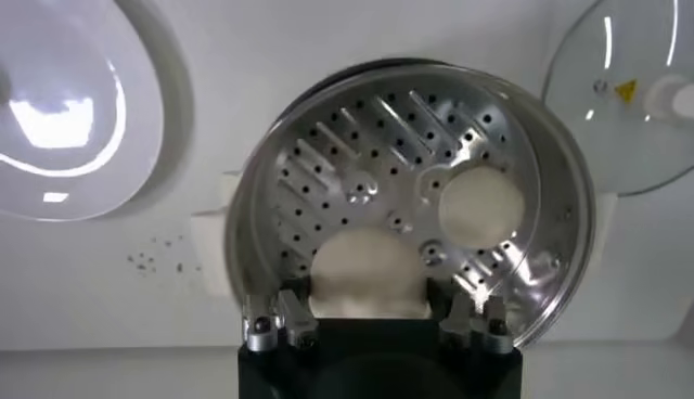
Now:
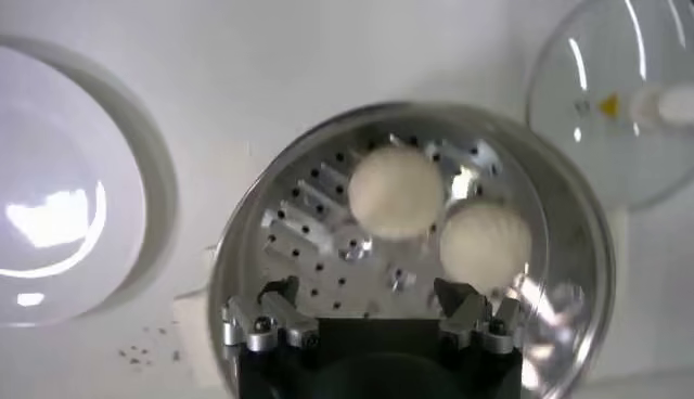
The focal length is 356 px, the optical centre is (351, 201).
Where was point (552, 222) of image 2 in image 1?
[546, 195]
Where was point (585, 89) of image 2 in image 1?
[606, 68]
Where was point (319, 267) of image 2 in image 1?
[325, 205]
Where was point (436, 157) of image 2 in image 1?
[451, 119]
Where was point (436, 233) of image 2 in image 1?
[438, 190]
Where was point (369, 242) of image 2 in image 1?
[374, 189]
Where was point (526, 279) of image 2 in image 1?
[512, 244]
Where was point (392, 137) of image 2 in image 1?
[412, 93]
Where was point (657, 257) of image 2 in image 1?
[634, 241]
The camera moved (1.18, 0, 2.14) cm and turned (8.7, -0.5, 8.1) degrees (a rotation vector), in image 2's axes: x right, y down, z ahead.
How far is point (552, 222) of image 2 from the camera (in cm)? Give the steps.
In image 1: (546, 195)
Lens distortion: small
Corrected for the turn = (546, 195) rotated by (-8.7, 0.5, -8.1) degrees = (552, 221)
Parallax in y = 221 − 222 = -1 px, too small to triangulate
Depth ≈ 30.6 cm
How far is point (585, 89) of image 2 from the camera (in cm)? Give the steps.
In image 1: (606, 68)
Lens distortion: small
Corrected for the turn = (606, 68) rotated by (-8.7, 0.5, -8.1) degrees = (581, 93)
Parallax in x = 581 − 585 = -4 px, too small to triangulate
Depth ≈ 44.8 cm
